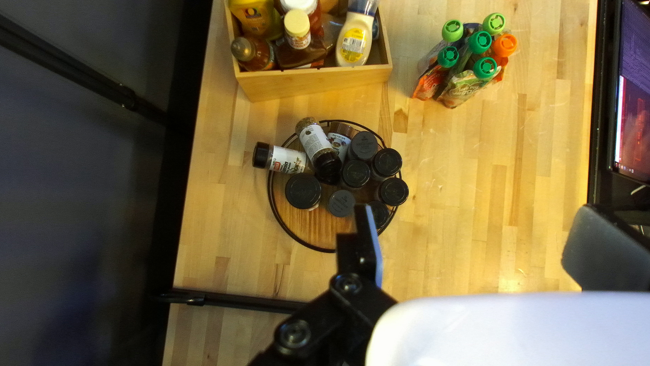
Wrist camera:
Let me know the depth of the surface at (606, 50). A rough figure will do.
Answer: 0.70 metres
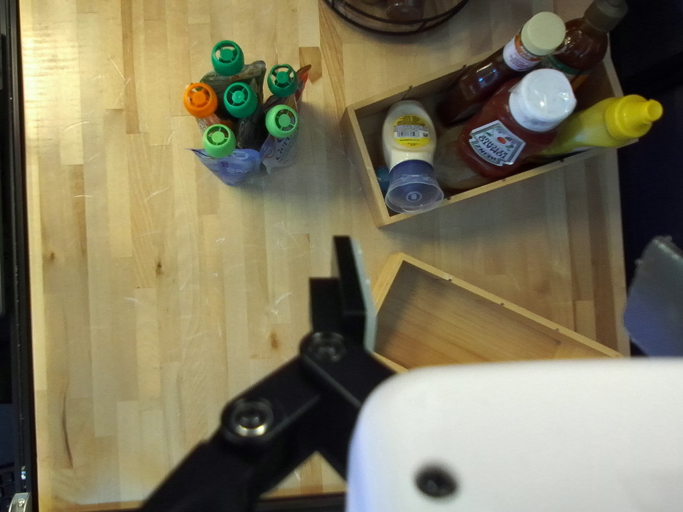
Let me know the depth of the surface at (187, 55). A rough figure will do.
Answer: 0.62 metres
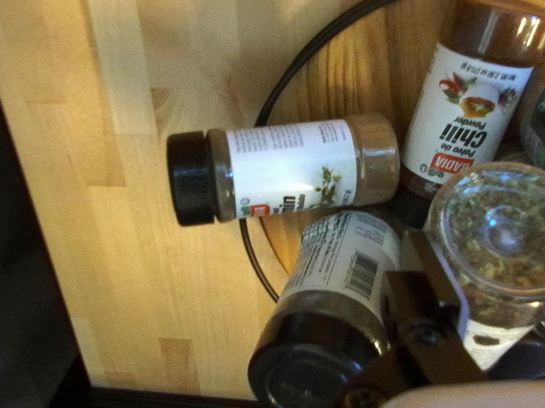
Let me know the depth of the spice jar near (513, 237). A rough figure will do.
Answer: 0.15 metres
